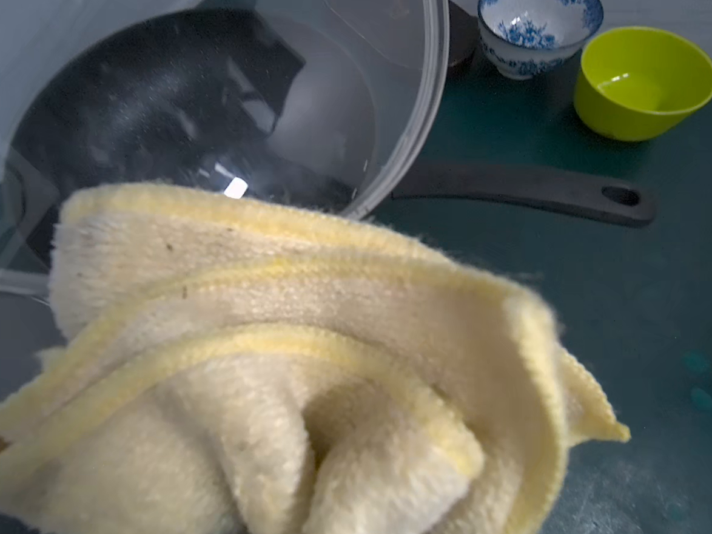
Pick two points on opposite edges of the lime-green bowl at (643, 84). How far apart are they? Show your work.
Real size ~ 10.2 cm
Opposite edges: (635, 142), (659, 29)
Apparent size = sqrt((659 - 635)**2 + (142 - 29)**2) = 116 px
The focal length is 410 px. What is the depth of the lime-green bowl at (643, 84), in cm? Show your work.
Distance = focal length * real size / apparent size = 410 * 10.2 / 116 = 36.1 cm
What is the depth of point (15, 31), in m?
0.399
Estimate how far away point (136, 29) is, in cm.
37.4
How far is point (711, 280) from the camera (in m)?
0.333
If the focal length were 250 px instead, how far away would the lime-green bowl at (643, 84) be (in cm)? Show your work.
Distance = focal length * real size / apparent size = 250 * 10.2 / 116 = 22.0 cm
